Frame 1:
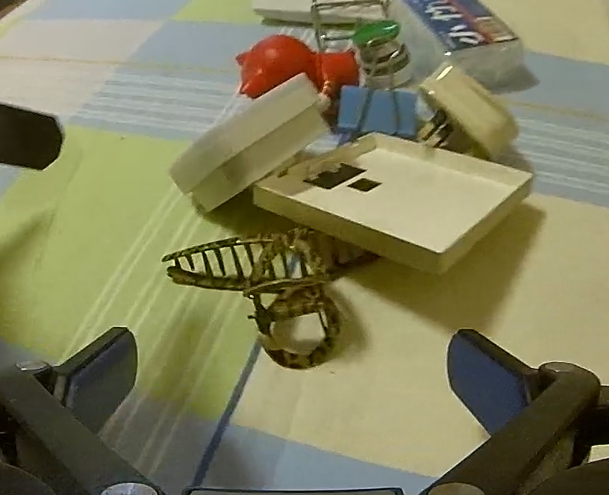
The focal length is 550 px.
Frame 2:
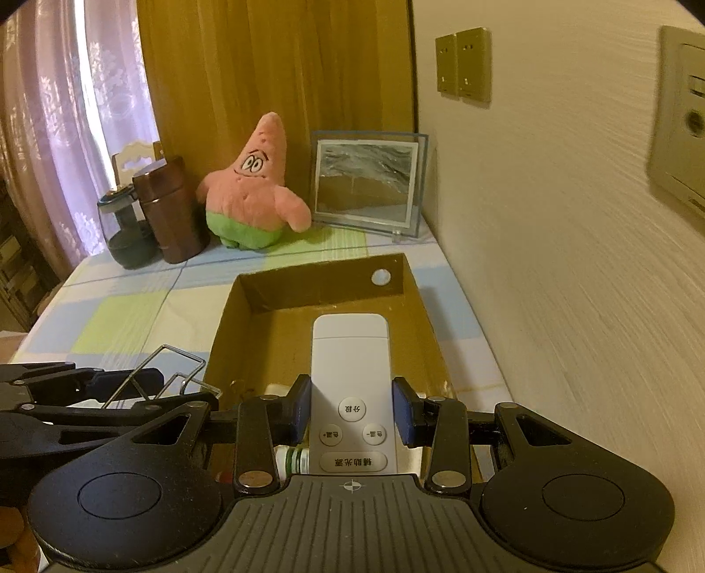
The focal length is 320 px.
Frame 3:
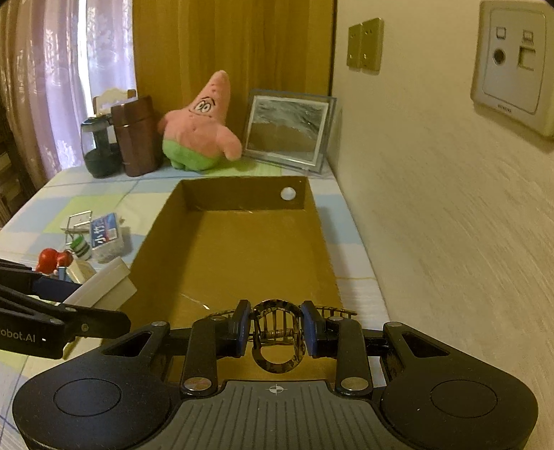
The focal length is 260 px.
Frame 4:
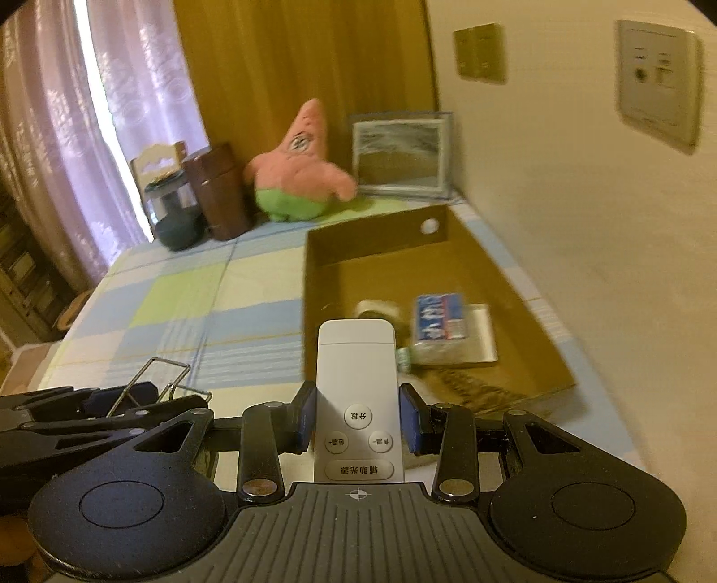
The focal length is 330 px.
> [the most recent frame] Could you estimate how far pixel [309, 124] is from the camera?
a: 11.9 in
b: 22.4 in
b
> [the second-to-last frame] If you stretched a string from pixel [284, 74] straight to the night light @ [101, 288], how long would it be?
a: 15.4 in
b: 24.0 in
b
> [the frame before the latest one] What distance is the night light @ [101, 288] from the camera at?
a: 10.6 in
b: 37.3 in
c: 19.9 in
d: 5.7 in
d
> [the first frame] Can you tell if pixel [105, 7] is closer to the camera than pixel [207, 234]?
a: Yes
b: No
b
